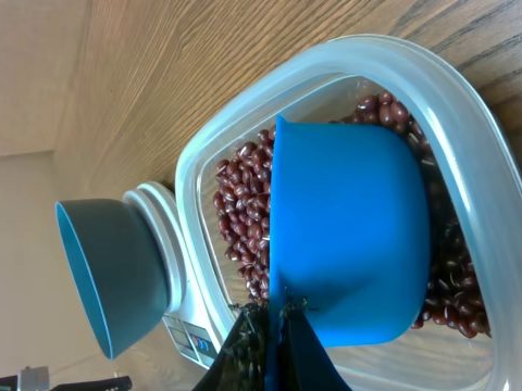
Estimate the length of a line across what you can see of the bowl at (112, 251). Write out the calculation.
Physical size ≈ 14.1 cm
Edges: (94, 199), (141, 338)
Apparent size = √((141 − 94)² + (338 − 199)²) = 147 px
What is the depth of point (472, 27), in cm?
12.8
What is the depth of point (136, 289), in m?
0.312
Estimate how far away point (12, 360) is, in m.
0.937
